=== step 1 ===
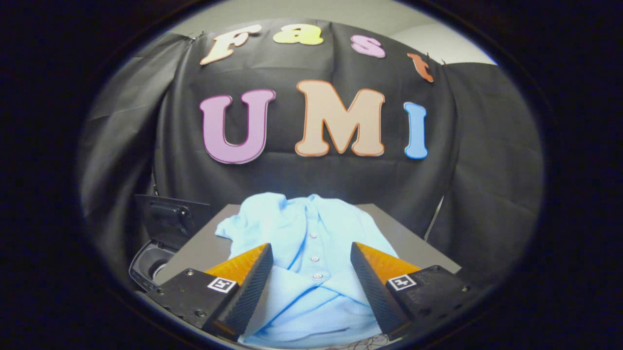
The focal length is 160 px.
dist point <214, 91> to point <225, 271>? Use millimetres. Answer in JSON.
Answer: {"estimate_mm": 654}
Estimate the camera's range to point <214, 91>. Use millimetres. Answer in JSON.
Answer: {"estimate_mm": 416}
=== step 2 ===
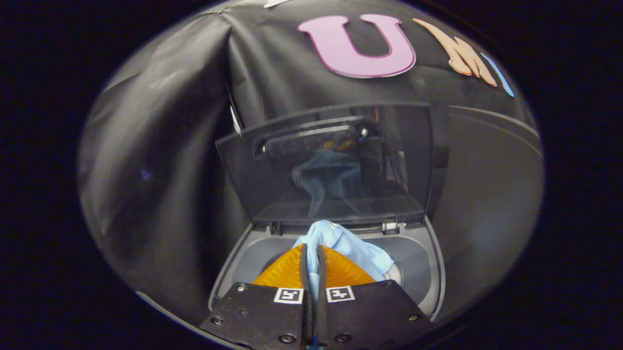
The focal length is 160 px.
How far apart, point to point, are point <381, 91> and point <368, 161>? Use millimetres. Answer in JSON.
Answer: {"estimate_mm": 267}
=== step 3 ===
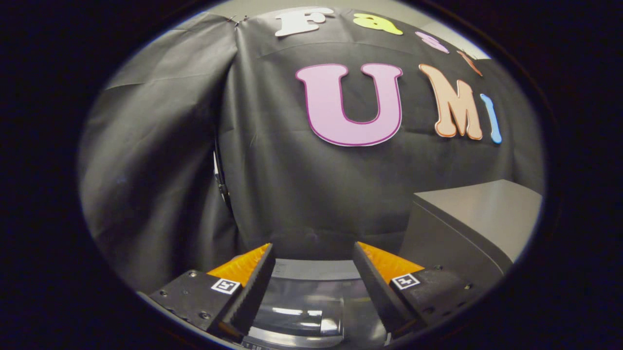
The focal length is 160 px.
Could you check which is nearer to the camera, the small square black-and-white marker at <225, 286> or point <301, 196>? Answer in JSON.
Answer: {"estimate": "small square black-and-white marker at <225, 286>"}
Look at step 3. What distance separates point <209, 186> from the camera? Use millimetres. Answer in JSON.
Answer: {"estimate_mm": 383}
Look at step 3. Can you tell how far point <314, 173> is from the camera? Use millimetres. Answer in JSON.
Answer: {"estimate_mm": 444}
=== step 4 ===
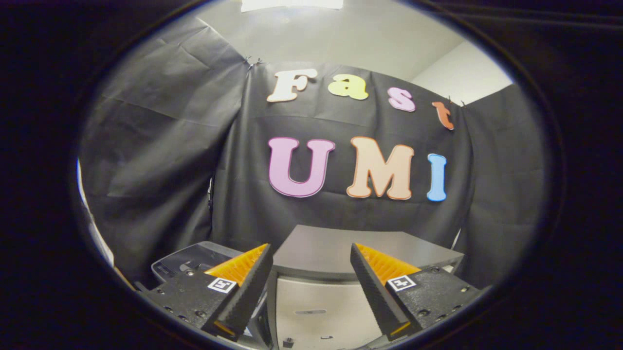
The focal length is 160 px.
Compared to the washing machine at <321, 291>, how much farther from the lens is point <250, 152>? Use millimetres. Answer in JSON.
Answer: {"estimate_mm": 530}
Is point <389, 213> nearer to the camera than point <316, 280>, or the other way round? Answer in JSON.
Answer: {"estimate": "point <316, 280>"}
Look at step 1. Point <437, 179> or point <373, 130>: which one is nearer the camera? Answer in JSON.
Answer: {"estimate": "point <373, 130>"}
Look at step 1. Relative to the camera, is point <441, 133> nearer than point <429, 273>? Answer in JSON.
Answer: {"estimate": false}
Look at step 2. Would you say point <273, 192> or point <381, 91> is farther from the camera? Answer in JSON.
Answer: {"estimate": "point <381, 91>"}
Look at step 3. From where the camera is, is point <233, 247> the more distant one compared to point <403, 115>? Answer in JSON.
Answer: {"estimate": true}
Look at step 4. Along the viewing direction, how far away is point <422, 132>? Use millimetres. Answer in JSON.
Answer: {"estimate_mm": 689}
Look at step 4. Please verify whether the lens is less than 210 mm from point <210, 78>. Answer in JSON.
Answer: {"estimate": false}
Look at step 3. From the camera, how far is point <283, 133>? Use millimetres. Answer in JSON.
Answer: {"estimate_mm": 428}
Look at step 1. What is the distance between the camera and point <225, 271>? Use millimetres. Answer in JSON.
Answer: {"estimate_mm": 79}
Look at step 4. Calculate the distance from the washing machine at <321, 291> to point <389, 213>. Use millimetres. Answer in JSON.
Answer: {"estimate_mm": 579}
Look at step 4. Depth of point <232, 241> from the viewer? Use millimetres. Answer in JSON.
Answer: {"estimate_mm": 673}
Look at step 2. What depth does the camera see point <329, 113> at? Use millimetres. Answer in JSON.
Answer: {"estimate_mm": 179}
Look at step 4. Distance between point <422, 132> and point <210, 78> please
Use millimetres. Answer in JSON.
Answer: {"estimate_mm": 1171}
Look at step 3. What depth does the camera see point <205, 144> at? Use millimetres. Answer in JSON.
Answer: {"estimate_mm": 346}
